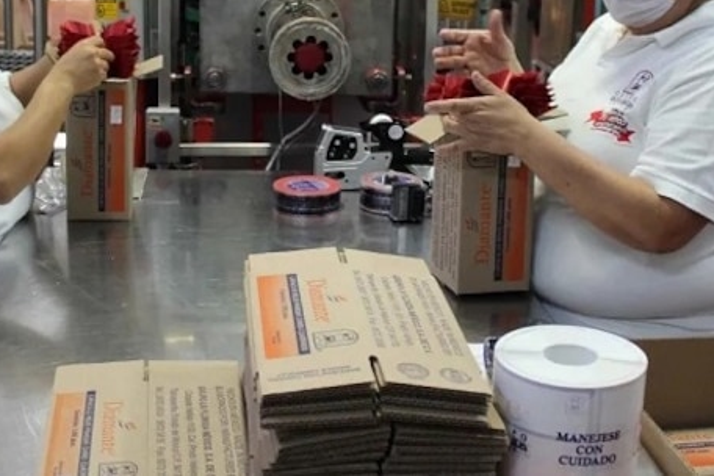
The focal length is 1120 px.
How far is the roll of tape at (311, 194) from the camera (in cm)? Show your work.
Endpoints: (273, 193), (342, 191)
True size ≈ 14.6 cm
Size in the image = √((342 - 273)² + (193 - 191)²) = 69 px
Depth = focal length × true size / size in the image = 1120 × 14.6 / 69 = 237.0 cm
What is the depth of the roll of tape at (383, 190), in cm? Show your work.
Endpoints: (361, 209), (417, 176)
True size ≈ 13.8 cm
Size in the image = √((417 - 361)² + (209 - 176)²) = 65 px
Depth = focal length × true size / size in the image = 1120 × 13.8 / 65 = 237.8 cm
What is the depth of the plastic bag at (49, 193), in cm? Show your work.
Endpoints: (49, 166), (49, 214)
True size ≈ 10.1 cm
Size in the image = 214 - 166 = 48 px
Depth = focal length × true size / size in the image = 1120 × 10.1 / 48 = 235.7 cm
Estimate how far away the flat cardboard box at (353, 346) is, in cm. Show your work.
Endpoints: (247, 372), (483, 372)
True size ≈ 22.7 cm
Size in the image = 483 - 247 = 236 px
Depth = focal length × true size / size in the image = 1120 × 22.7 / 236 = 107.7 cm
